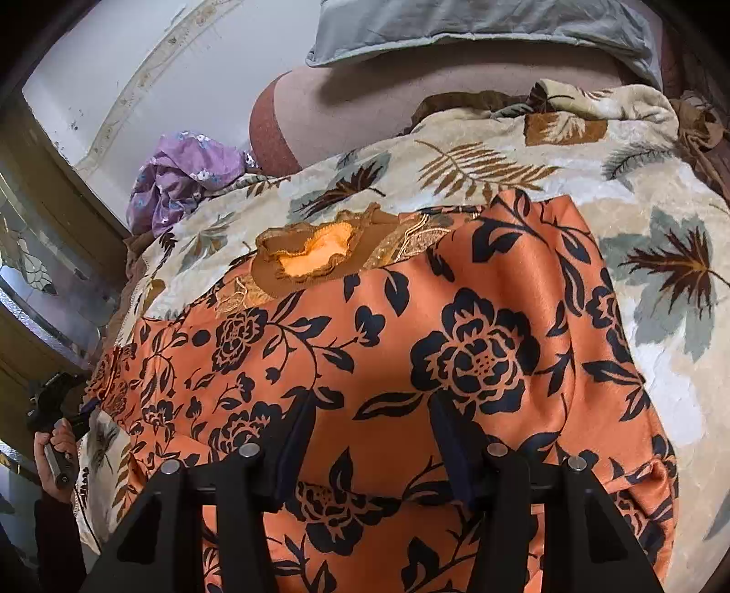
**Estimate the distance between the camera and the reddish bolster at (283,132).**
about 15.5 inches

**what is distance of the gold-brown embroidered neckline at (315,253) to the camera**
about 9.7 inches

**What's the as-the-crow-flies distance from the gold-brown embroidered neckline at (315,253) to the reddish bolster at (283,132)?**
about 12.8 inches

**Camera-to-surface at (466,255) range?**
about 5.6 inches

**Quick check: how far is the surface at (466,255) from the surface at (398,329)?**
about 2.3 inches

**I need to know: is the surface at (226,266) nearer the camera than the surface at (273,361) is?**
no

